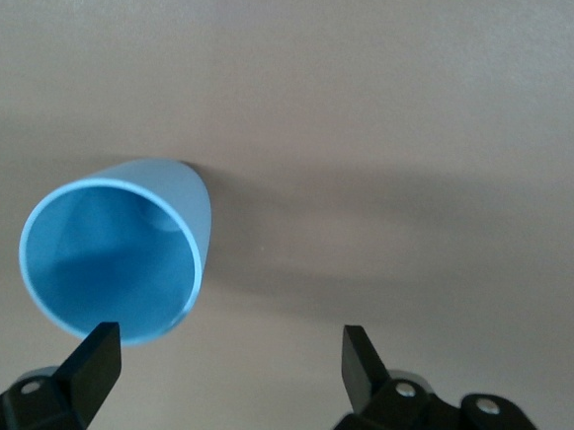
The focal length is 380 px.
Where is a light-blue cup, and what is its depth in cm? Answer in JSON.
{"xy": [114, 245], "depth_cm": 23.4}
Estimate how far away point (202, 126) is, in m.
0.248
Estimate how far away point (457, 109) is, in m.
0.243
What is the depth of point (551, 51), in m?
0.232
